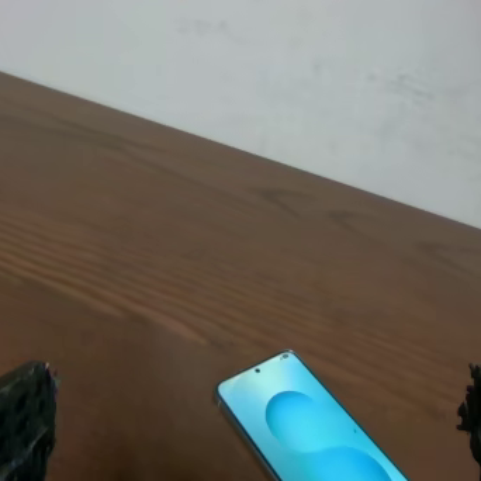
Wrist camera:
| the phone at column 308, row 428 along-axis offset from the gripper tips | 12 cm |
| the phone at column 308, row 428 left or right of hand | right |
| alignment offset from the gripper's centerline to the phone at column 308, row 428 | 3 cm to the right / 16 cm down |
